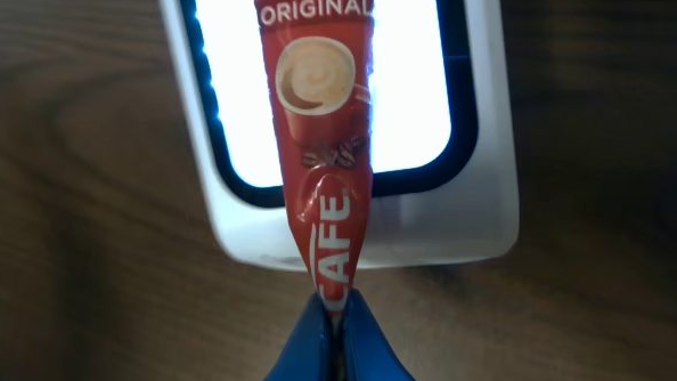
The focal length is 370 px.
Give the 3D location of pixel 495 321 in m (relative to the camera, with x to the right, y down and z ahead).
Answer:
(0.060, 0.050, 0.144)

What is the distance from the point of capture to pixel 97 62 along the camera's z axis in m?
0.22

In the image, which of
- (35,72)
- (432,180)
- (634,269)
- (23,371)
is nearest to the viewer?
(432,180)

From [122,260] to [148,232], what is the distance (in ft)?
0.08

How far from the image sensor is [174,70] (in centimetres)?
20.3

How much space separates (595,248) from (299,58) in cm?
12.9

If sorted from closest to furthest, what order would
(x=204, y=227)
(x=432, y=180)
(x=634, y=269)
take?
(x=432, y=180) → (x=634, y=269) → (x=204, y=227)

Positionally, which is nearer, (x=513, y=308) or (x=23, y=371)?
(x=513, y=308)

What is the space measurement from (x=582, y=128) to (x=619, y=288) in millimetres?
60

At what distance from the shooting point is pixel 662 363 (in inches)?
5.06

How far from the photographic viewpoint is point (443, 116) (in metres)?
0.10

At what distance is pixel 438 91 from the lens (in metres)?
0.10

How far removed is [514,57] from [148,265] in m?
0.20

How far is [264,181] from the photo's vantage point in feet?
0.35

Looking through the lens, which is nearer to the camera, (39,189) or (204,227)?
(204,227)

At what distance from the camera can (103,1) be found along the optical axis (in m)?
0.23

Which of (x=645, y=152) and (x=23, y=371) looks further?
(x=23, y=371)

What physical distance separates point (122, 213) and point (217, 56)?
0.463 feet

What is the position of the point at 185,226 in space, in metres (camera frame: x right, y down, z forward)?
(-0.080, 0.019, 0.190)

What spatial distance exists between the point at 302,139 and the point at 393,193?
0.04m

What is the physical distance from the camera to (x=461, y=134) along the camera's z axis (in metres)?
0.10

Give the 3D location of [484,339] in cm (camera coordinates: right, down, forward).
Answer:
(5.7, 5.8, 14.5)

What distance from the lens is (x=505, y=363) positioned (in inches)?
5.58
